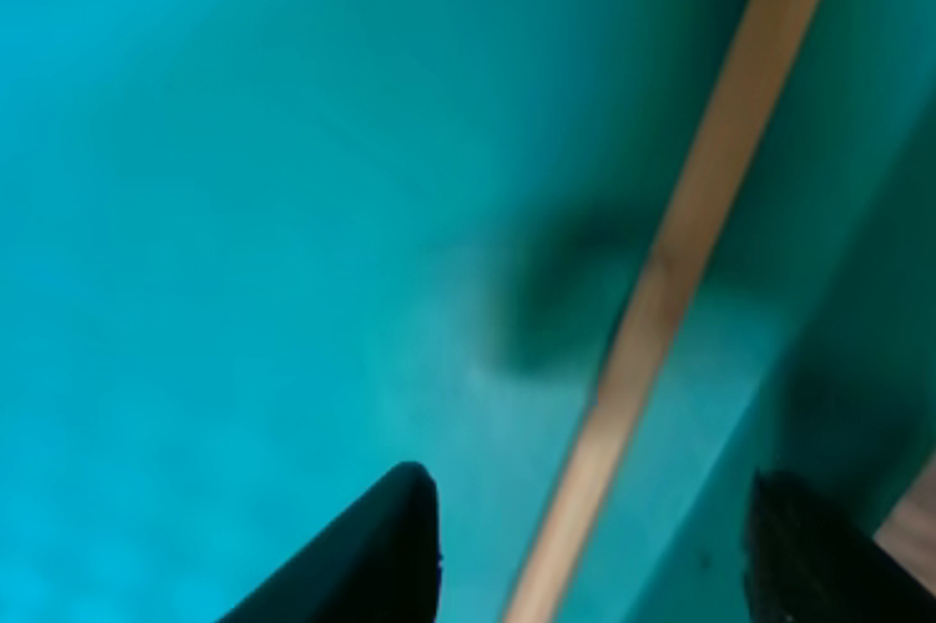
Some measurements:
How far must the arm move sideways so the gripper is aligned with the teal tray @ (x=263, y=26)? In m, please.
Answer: 0.041 left
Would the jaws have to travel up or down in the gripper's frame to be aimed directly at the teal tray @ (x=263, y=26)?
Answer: up
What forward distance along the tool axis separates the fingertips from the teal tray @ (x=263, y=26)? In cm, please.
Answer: 3.0
